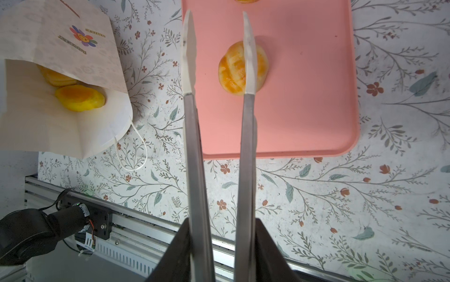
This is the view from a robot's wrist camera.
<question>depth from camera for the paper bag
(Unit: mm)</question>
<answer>266 mm</answer>
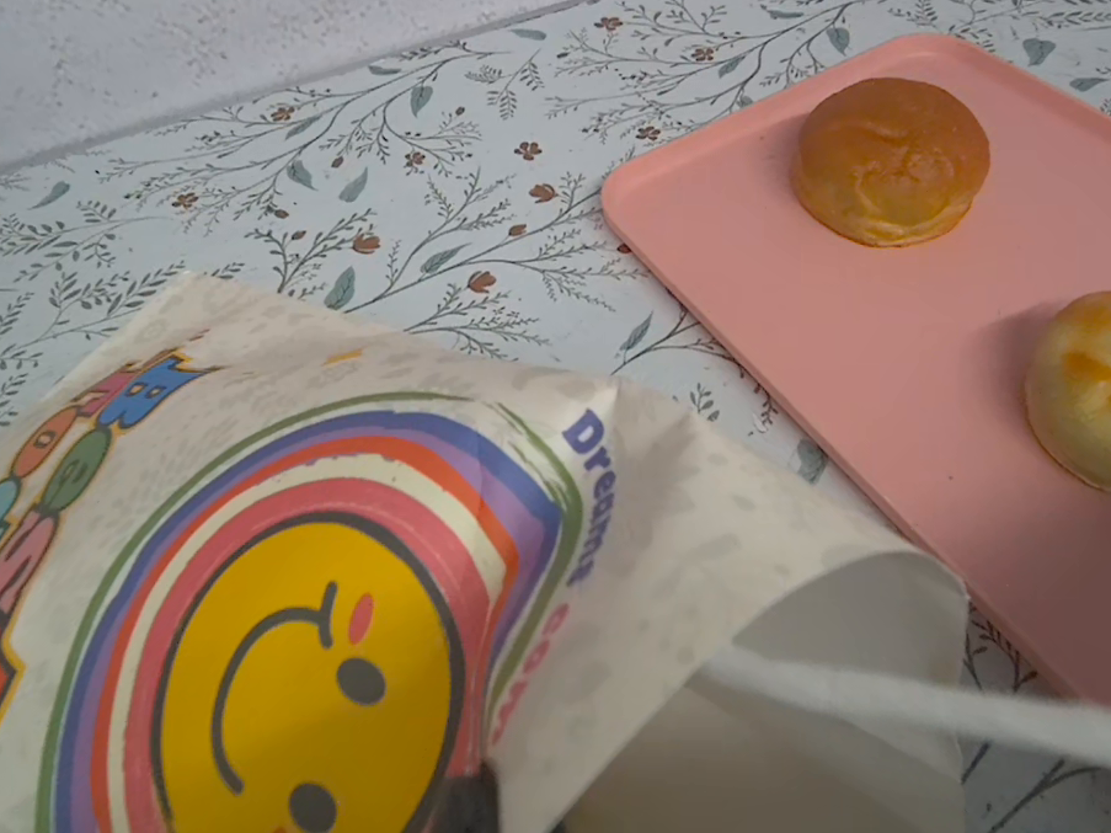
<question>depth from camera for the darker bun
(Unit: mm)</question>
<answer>404 mm</answer>
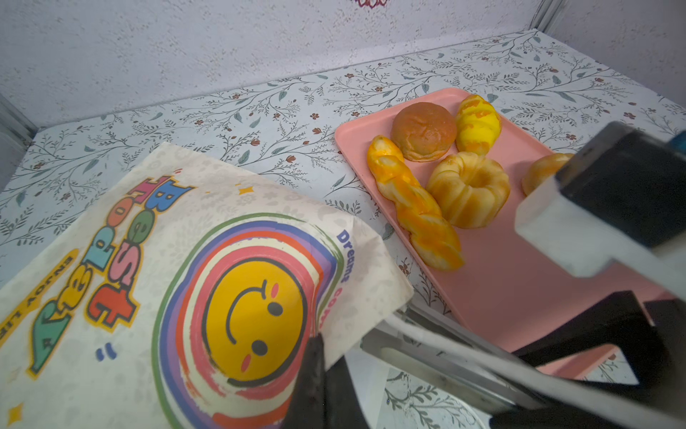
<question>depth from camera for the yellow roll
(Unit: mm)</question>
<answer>352 mm</answer>
